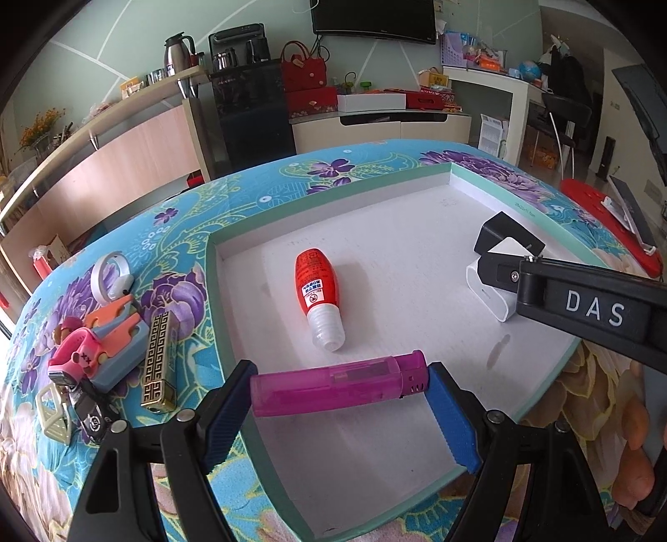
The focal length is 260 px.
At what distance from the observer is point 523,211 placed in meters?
0.208

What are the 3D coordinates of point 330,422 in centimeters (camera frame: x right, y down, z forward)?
(-0.4, 6.7, 12.2)

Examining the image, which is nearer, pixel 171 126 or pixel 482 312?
pixel 482 312

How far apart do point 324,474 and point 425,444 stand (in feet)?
0.174

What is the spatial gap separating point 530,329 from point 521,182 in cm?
29.2

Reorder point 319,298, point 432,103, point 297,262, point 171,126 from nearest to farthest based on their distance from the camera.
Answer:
point 319,298 → point 297,262 → point 171,126 → point 432,103

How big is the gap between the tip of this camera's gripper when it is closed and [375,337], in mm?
33

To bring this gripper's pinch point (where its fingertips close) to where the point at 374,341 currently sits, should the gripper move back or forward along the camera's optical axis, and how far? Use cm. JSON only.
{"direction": "forward", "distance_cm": 2.1}

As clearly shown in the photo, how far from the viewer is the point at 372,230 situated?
0.744 feet

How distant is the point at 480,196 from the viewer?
9.99 inches

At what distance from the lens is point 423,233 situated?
0.714 feet

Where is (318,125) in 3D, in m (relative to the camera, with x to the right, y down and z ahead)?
(-0.103, -0.858, 1.098)

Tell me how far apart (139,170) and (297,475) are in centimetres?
154.8

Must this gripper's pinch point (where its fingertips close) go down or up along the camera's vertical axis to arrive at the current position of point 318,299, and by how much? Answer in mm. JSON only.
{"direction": "up", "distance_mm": 32}

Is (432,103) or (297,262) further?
(432,103)

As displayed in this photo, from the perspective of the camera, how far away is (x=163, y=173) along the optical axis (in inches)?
40.96

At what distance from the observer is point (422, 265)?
0.191m

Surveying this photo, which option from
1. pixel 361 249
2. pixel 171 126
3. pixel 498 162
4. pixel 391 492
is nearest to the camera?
pixel 391 492

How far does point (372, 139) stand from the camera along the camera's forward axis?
1263 mm

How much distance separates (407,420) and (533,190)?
375 millimetres

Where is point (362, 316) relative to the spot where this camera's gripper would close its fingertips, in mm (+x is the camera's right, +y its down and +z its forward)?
(16, -20, 34)

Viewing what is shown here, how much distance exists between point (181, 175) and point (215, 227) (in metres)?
1.259

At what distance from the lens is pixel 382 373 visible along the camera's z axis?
4.20 inches

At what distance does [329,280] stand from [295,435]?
9.4cm

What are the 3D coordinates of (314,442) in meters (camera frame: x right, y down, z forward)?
(-0.012, 0.076, 0.115)

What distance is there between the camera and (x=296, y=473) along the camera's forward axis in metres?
0.104

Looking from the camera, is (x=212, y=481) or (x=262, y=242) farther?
(x=262, y=242)
